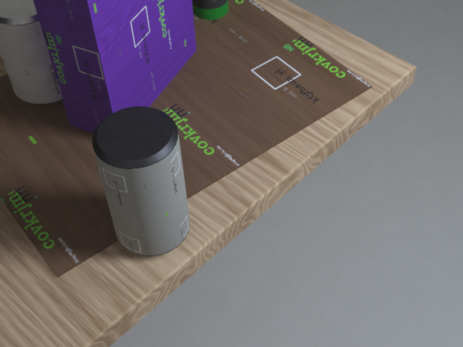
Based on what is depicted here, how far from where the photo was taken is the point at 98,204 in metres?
0.648

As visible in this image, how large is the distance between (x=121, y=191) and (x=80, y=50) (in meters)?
0.155

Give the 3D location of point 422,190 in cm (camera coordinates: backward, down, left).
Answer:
(-149.6, 3.6, -40.8)

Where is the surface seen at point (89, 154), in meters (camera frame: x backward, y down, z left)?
(-0.690, -0.019, 0.140)

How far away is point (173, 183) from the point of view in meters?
0.552

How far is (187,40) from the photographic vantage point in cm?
75.9

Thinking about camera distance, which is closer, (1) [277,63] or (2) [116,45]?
(2) [116,45]

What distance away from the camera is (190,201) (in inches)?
25.55

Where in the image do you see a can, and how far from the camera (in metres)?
(143,179), 0.528 metres

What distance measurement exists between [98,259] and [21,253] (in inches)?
2.73

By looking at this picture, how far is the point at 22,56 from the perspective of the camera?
0.687m

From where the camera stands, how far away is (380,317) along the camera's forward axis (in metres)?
1.300

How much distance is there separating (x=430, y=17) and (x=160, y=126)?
1522 mm

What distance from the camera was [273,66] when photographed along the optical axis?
0.767m

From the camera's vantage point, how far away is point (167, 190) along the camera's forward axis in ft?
1.804

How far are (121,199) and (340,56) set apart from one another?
34.3 centimetres

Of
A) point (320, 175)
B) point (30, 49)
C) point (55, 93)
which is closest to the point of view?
point (30, 49)

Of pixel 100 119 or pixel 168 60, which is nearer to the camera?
pixel 100 119
